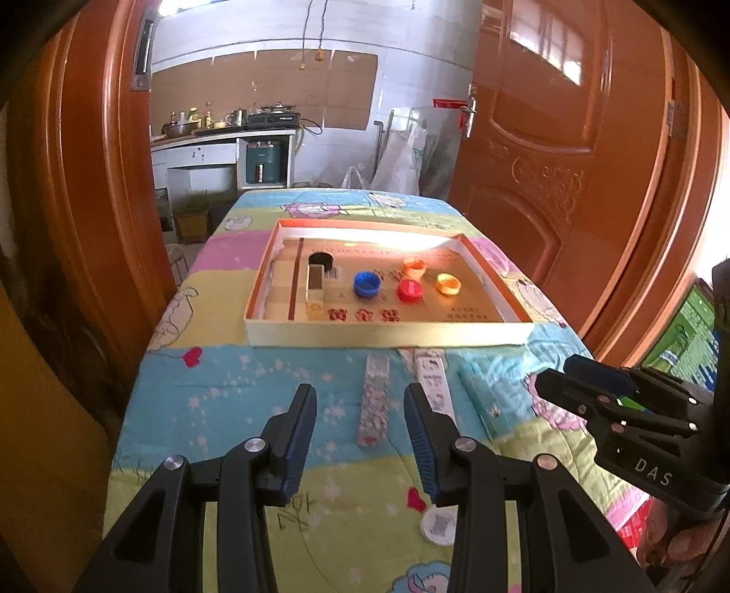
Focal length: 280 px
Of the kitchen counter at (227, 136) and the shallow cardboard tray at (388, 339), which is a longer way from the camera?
the kitchen counter
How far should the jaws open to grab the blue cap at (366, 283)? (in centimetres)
approx. 3.2 cm
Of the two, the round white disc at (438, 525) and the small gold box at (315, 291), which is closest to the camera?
the round white disc
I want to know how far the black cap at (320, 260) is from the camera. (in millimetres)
approx. 331 mm
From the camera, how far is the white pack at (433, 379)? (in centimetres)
approx. 23.1 cm
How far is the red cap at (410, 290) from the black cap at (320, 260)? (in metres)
approx. 0.112 m
